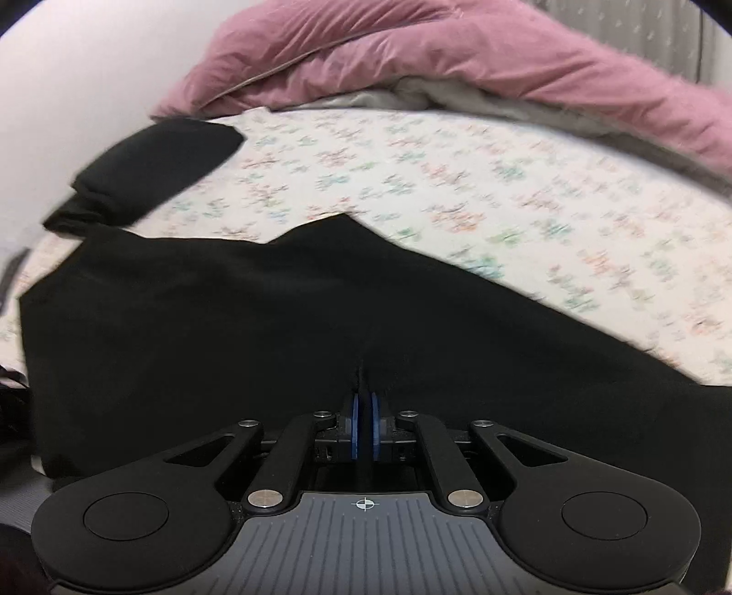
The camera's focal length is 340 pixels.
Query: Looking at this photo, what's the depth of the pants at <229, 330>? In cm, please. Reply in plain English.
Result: The pants at <229, 330> lies at roughly 22.7 centimetres from the camera.
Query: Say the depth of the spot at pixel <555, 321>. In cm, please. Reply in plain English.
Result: The spot at pixel <555, 321> has a depth from the camera of 21.0 centimetres.
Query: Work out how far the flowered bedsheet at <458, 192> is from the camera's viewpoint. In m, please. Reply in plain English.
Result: The flowered bedsheet at <458, 192> lies at roughly 0.344 metres from the camera.
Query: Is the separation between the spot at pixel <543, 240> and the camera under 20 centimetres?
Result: No
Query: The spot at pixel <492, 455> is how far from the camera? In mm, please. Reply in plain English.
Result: The depth of the spot at pixel <492, 455> is 74 millimetres.
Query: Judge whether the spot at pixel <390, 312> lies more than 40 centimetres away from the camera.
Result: No
